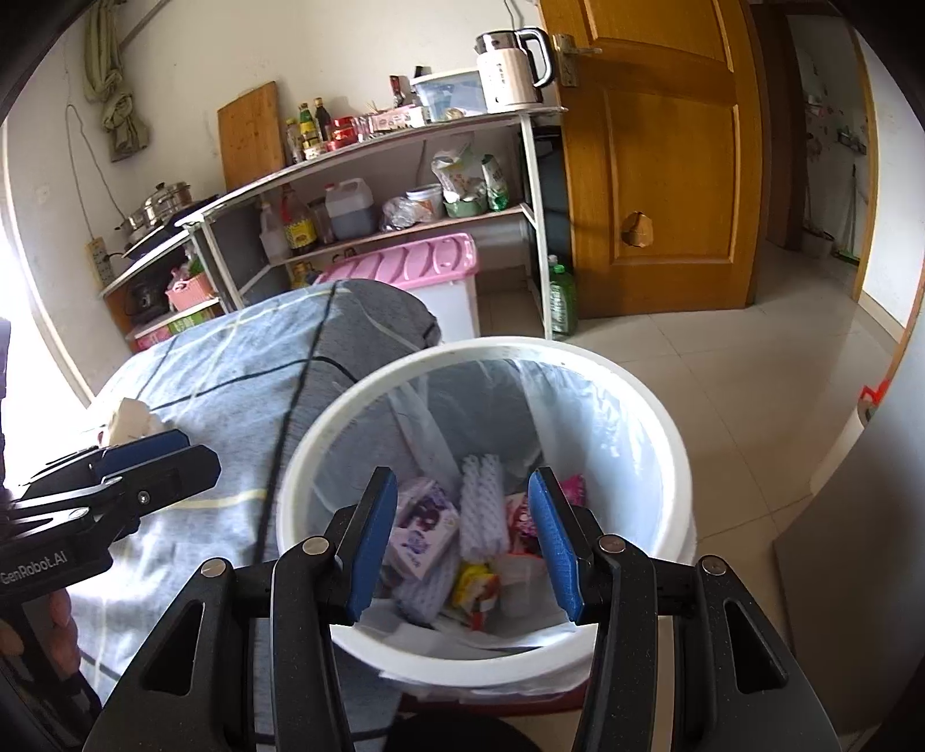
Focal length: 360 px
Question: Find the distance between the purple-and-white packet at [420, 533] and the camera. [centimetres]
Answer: 25.0

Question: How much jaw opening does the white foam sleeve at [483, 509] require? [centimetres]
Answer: 3.8

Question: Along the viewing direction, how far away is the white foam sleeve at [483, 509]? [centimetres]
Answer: 27.6

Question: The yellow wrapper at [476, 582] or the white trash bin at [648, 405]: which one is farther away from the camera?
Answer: yellow wrapper

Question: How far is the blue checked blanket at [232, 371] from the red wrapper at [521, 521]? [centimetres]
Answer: 33.1

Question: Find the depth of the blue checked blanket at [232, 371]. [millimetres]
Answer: 333

